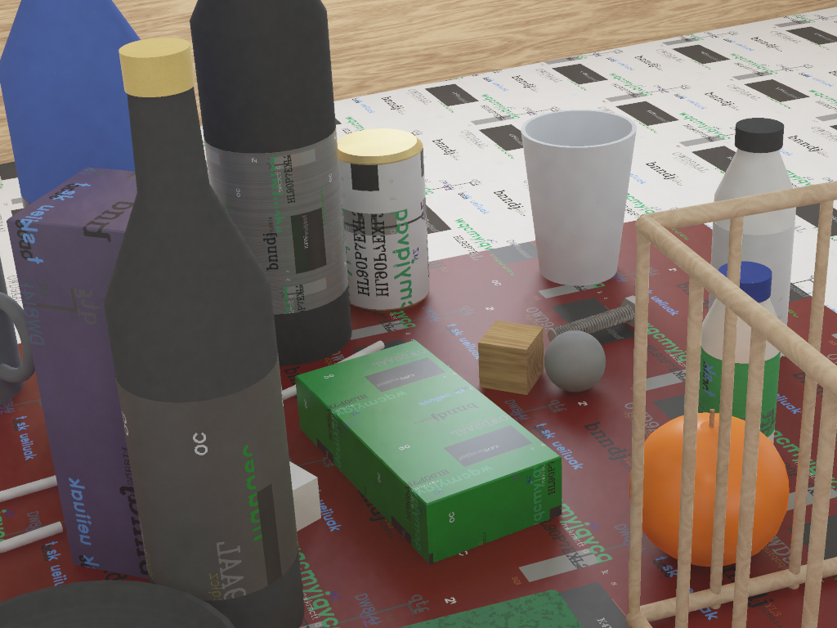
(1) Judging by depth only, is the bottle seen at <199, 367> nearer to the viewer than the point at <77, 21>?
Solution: yes
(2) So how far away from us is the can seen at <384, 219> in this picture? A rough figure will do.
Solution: 100 centimeters
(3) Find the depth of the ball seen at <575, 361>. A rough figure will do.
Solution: 89 centimeters
